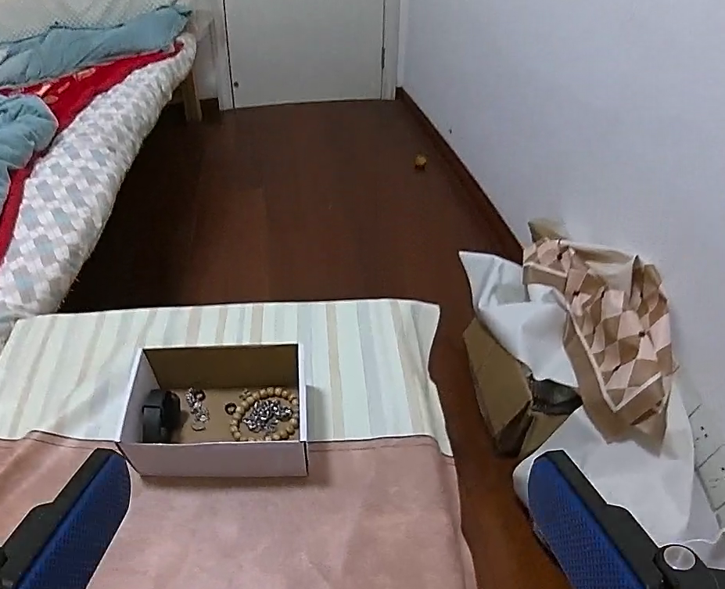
- What's the depth to the spot at 641,22 in inches? Digits only.
= 28
- Which lies at a shorter distance from the camera: the spot at 511,568 or the spot at 242,37?
= spot at 511,568
- Does the camera see the spot at 448,238 from a shorter distance than the spot at 579,208? True or false?
= False.
- What's the range from the camera to the spot at 479,457 in inches? Digits only.
= 38
